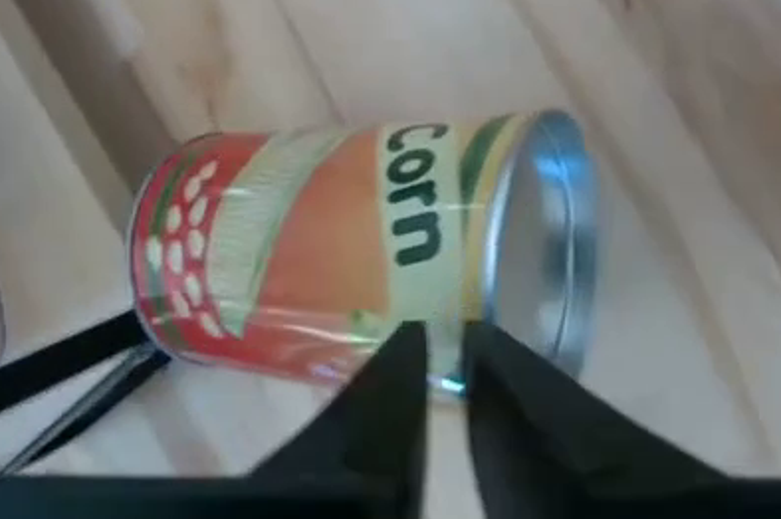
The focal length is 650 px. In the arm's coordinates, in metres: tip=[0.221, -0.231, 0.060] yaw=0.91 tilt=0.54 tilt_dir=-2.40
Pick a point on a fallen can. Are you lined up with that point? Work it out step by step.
Fallen can: at (361, 254)
Spot straight below the gripper: (531, 281)
Gap right in the picture ≈ -0.019 m
Gap up in the picture ≈ 0.014 m
Picture right, in the arm's axes = (cos(yaw), sin(yaw)) = (cos(0.91), sin(0.91)) = (0.614, 0.790)
Picture up, in the arm's axes = (-sin(yaw), cos(yaw)) = (-0.790, 0.614)
Move = gap right × picture right + gap up × picture up = -0.019 × (0.614, 0.790) + 0.014 × (-0.790, 0.614) = (-0.023, -0.006) m
Goal = tip + move = (0.221, -0.231) + (-0.023, -0.006) = (0.198, -0.237) m
Length of the move = √((-0.023)² + (-0.006)²) = 0.024 m
Lined up (within 0.02 m)? 0.024 ≥ 0.02, so no
